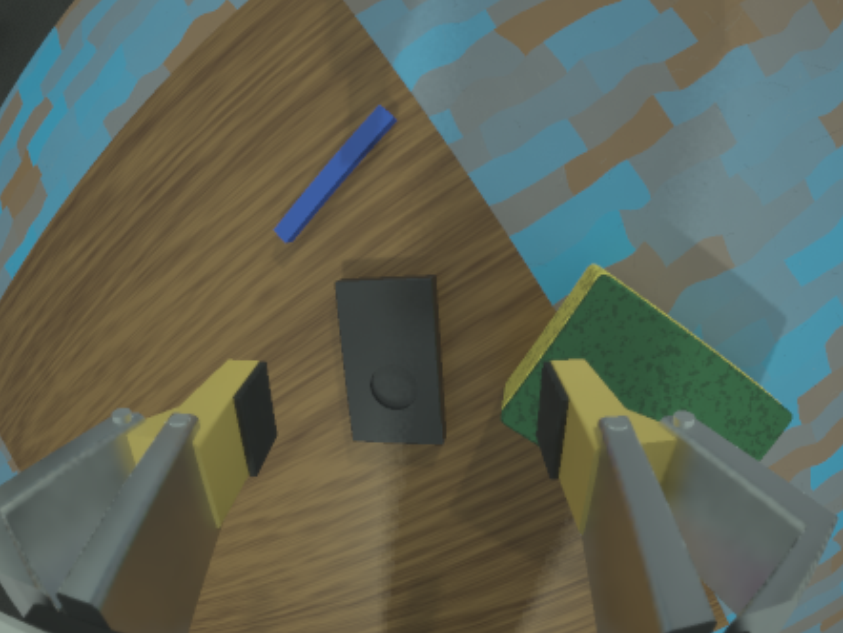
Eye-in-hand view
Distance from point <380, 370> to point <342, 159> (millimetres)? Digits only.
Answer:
91
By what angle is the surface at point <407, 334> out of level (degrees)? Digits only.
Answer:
0
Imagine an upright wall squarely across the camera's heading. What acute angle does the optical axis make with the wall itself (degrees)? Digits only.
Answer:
18
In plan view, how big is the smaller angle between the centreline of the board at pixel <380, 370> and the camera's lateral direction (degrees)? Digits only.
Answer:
86
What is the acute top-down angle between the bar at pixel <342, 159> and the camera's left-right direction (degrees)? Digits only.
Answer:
47
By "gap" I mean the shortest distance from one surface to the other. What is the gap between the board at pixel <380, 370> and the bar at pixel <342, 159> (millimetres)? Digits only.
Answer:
28
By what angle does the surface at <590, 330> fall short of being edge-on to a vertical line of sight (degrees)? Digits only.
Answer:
90
